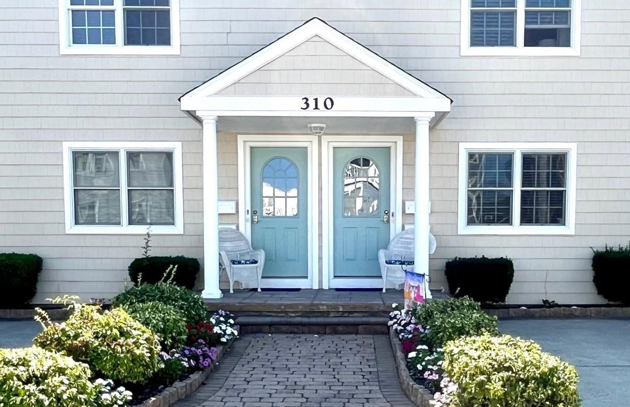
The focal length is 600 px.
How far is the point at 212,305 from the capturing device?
25.5 feet

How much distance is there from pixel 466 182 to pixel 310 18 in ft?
10.8

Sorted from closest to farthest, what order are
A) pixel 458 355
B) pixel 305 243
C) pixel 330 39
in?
pixel 458 355 → pixel 330 39 → pixel 305 243

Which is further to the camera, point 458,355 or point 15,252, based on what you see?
point 15,252

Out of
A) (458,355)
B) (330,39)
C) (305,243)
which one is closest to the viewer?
(458,355)

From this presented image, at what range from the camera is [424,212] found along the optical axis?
798cm

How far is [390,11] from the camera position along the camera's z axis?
28.8 ft

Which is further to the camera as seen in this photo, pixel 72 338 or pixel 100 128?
pixel 100 128

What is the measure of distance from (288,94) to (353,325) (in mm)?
3024

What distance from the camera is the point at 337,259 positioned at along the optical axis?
9064 millimetres

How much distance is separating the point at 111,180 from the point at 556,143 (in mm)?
6581

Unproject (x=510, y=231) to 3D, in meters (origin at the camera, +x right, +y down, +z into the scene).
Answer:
(2.91, 0.41, 8.81)

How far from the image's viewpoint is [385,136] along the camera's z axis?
8.96 metres

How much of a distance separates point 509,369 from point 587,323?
486 cm

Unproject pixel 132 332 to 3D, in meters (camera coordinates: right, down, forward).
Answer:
(-1.50, 1.07, 4.92)

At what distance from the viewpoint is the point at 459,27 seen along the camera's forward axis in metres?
8.75

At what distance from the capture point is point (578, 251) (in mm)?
8790

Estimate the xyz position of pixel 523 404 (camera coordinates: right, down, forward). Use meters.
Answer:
(1.29, 1.25, 3.63)

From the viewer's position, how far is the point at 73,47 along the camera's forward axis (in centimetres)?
886

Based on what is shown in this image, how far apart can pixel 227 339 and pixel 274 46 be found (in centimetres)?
370

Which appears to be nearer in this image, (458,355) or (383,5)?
(458,355)

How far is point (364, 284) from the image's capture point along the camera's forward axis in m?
9.00

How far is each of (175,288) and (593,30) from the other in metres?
6.85
